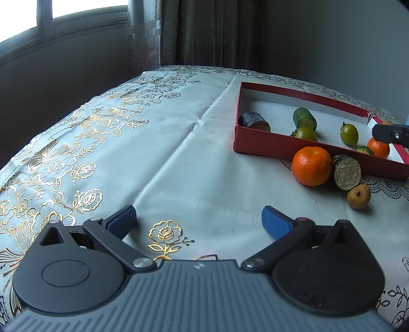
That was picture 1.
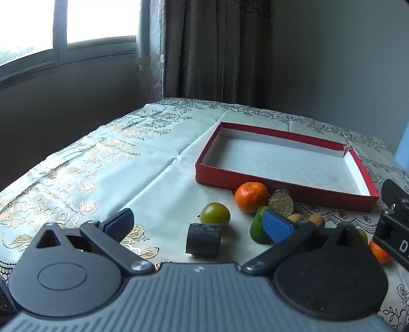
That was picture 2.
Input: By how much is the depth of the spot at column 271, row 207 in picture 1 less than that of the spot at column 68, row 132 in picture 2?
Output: 57.9 cm
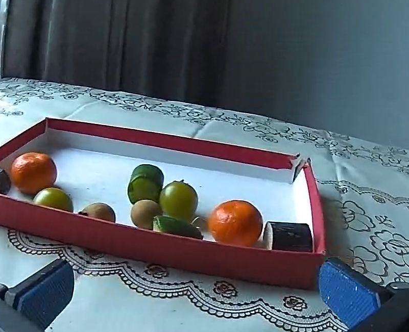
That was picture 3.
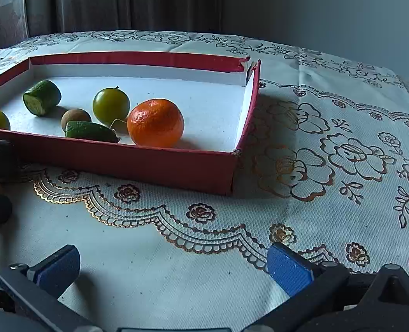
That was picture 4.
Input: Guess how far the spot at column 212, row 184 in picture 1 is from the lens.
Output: 18.1 cm
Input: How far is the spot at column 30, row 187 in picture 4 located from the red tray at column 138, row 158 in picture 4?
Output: 9.2 cm
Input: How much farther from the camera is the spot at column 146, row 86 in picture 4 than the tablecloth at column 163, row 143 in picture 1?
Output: 9.3 cm
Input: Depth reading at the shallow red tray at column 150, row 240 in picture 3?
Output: 27.3 cm
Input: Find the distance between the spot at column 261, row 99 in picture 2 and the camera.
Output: 133.6 cm
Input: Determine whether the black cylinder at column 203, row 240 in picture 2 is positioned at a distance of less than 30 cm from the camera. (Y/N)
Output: Y
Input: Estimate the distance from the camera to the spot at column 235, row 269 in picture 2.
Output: 6.0 cm
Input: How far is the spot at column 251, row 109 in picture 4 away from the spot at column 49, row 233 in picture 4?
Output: 17.1 cm
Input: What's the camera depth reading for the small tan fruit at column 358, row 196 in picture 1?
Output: 13.9 cm
